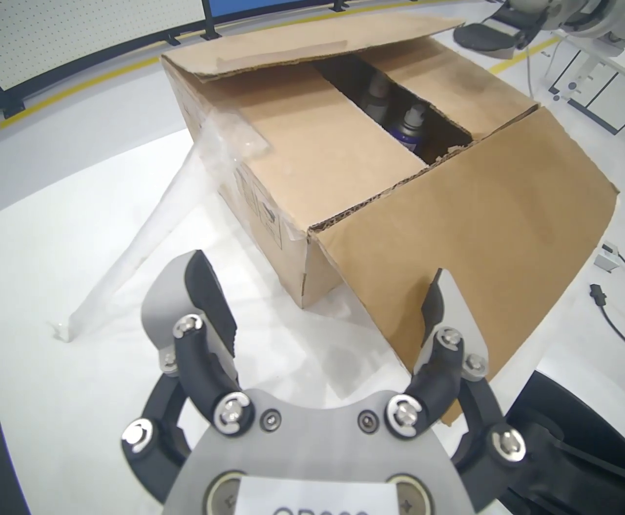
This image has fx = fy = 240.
Depth reading at point (156, 404)? A rough figure will do.
Answer:
7 cm.
Can you tell if the bottle at (409, 128) is more than 40 cm away from the camera?
Answer:
No.
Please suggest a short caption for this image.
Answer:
Gripper facing an open cardboard box
At what distance from the camera does point (476, 88) appear? A rough figure will do.
Answer:
23 cm.
What's the range from the camera to point (441, 48)? A rough figure will do.
Answer:
27 cm.
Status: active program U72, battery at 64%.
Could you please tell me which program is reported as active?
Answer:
U72
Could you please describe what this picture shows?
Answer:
A two-fingered robotic gripper is positioned over a white surface in front of a partly open cardboard box with bottles inside.
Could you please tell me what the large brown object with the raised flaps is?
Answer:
It is a cardboard box.
